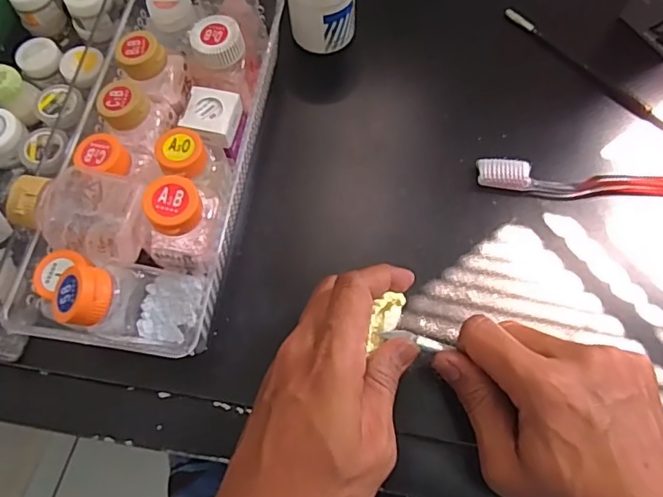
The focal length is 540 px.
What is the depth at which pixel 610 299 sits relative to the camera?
0.363 meters

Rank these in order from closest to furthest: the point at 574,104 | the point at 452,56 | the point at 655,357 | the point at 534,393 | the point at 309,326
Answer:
the point at 534,393, the point at 309,326, the point at 655,357, the point at 574,104, the point at 452,56

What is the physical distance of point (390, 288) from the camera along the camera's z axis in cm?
32.0

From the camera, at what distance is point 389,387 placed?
0.309 m

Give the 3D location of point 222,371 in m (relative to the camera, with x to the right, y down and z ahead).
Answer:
(-0.070, 0.078, 0.355)

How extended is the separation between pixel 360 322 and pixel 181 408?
133 mm

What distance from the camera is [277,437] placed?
10.93 inches

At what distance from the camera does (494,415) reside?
0.301 m

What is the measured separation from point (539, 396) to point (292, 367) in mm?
124

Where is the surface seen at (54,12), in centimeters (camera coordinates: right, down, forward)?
(-21.5, -18.4, 40.9)

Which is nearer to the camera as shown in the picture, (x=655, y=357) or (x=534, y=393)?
(x=534, y=393)

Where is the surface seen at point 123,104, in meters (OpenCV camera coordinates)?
(-0.131, -0.092, 0.338)

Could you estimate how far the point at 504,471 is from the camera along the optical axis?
289 mm

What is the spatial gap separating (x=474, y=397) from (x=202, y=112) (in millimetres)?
248

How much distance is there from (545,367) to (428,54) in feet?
1.538

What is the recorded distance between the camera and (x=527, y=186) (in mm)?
383

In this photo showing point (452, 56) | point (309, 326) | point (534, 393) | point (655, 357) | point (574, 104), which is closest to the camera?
point (534, 393)

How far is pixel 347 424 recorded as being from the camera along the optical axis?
27.5cm

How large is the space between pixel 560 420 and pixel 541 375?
2.2cm

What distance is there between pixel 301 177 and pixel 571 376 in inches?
19.53

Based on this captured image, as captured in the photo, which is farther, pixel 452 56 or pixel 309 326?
pixel 452 56

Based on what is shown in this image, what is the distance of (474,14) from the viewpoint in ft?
1.968

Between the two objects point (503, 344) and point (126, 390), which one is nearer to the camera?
point (503, 344)
